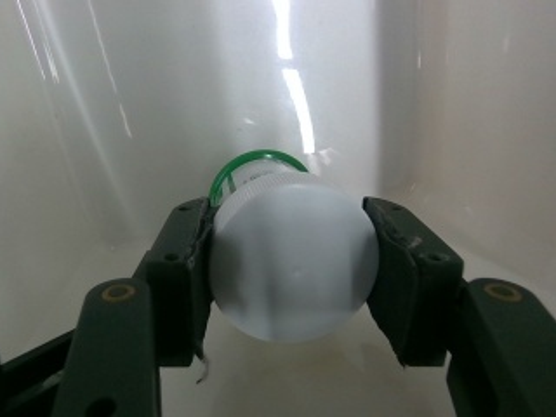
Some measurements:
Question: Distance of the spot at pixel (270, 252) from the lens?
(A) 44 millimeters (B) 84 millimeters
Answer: B

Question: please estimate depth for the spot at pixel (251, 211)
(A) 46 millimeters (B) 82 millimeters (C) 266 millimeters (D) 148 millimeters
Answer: B

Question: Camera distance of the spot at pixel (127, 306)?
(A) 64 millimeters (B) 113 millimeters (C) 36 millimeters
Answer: A

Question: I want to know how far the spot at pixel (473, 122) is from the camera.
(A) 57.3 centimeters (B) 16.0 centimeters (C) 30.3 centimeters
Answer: B

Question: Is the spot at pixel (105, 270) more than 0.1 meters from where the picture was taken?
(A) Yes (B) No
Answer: A

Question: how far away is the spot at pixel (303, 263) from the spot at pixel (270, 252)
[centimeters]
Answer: 0.8 centimeters

